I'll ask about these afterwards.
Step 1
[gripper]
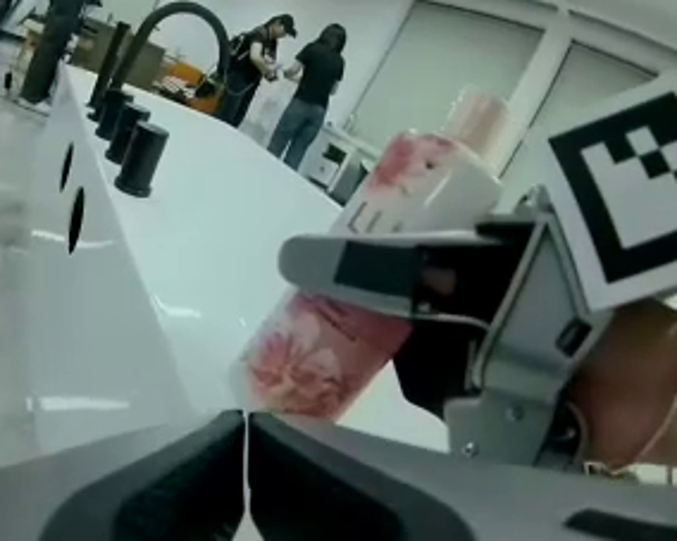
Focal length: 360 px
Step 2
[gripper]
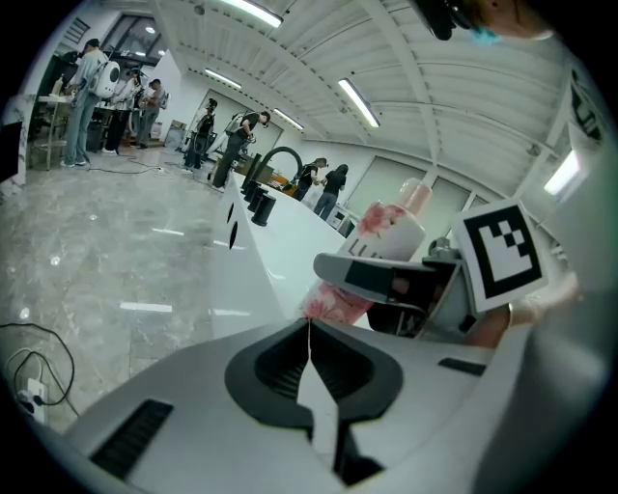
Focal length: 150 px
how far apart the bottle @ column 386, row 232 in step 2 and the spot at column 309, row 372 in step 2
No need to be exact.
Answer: About 17 centimeters apart.
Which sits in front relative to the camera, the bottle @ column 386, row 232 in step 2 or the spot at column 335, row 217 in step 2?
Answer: Closer: the bottle @ column 386, row 232 in step 2
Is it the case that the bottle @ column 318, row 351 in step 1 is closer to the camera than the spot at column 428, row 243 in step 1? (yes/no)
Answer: no
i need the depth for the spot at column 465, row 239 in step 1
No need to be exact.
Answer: Estimated at 14 centimeters.
